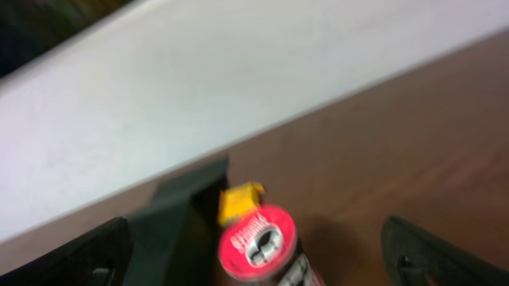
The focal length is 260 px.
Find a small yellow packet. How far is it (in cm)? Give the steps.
Position in the image: (239, 199)
Opposite edges: (219, 211), (263, 189)
Span in pixels = sqrt((263 - 219)^2 + (211 - 189)^2) = 49 px
Physical span: about 8.1 cm
Depth = focal length * physical span / span in pixels = 260 * 8.1 / 49 = 43.0 cm
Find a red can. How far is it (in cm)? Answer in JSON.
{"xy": [262, 257], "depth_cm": 20.2}
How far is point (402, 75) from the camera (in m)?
0.560
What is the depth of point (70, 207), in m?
0.781
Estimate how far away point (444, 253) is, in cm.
6.6
